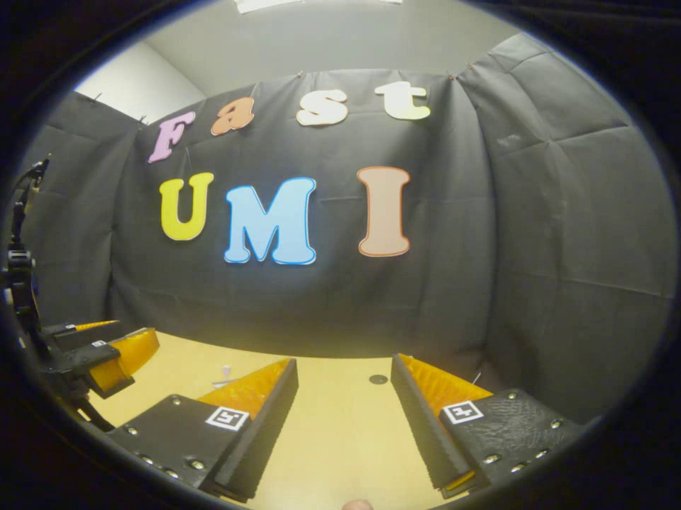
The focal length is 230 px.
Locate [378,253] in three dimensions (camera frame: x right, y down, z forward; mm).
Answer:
(114, -6, 686)

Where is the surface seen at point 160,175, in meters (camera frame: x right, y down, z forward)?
(-0.894, -0.461, 0.807)

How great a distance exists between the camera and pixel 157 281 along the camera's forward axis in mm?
776

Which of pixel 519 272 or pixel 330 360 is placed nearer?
pixel 519 272

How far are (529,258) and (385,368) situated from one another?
556 millimetres

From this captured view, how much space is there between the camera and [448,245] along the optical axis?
0.651m

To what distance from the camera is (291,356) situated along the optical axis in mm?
718

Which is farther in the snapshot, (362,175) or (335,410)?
(362,175)

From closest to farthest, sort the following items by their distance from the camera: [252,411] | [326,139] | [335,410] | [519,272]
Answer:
[252,411] < [335,410] < [519,272] < [326,139]

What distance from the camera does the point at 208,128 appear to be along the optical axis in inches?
31.29

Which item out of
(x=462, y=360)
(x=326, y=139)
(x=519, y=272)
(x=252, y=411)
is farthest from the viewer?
(x=326, y=139)

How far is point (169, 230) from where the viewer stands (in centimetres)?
79.6

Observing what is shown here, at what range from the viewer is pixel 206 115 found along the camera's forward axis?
799 mm

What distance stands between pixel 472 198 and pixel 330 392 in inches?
30.37

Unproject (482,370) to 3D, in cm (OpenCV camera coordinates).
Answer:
(47.3, 43.3, 56.1)

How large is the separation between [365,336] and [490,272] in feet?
1.533

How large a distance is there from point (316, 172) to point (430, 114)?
52.5 cm

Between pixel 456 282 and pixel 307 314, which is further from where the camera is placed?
pixel 307 314

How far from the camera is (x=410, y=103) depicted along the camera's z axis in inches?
27.00

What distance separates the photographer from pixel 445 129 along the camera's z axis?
65.7 cm

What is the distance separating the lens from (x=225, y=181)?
2.547ft

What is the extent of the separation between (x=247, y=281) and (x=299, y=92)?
930mm

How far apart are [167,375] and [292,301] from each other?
51.6 centimetres
